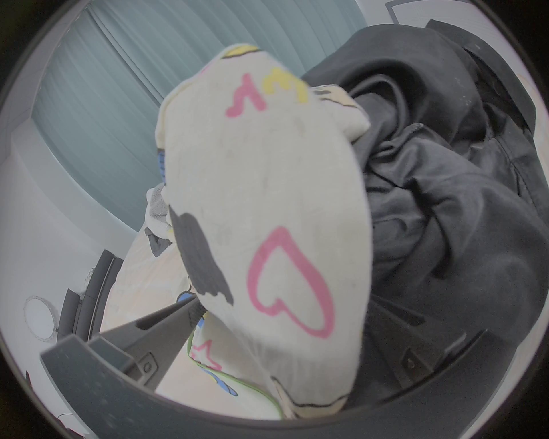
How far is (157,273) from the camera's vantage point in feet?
0.704

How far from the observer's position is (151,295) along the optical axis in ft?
0.615

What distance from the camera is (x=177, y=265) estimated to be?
0.635ft

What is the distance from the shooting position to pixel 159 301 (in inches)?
6.57

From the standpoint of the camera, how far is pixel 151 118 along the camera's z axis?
32.95 inches

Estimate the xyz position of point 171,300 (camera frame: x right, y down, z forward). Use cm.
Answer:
(-13.5, 10.7, 15.6)

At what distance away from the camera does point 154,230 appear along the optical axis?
24.7cm

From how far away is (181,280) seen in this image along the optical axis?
170 mm

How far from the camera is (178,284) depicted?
0.168 m

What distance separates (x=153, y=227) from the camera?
0.799 ft
